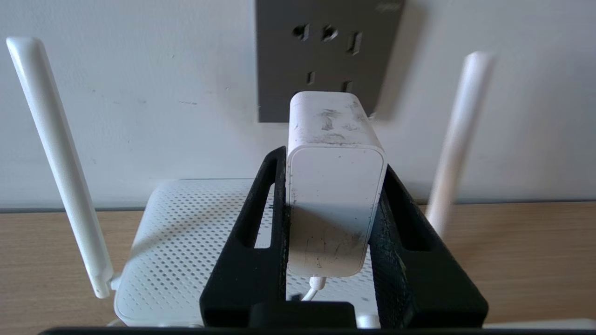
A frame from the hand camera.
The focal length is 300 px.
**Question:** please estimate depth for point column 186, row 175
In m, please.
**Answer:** 0.276 meters

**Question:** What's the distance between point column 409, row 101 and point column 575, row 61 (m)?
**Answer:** 0.149 meters

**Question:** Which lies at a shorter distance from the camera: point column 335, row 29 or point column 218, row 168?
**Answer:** point column 335, row 29

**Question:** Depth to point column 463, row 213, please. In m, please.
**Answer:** 0.299 meters

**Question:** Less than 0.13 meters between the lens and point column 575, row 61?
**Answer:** no

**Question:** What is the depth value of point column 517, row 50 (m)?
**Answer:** 0.243 meters

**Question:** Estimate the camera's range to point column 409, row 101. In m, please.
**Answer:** 0.259 meters

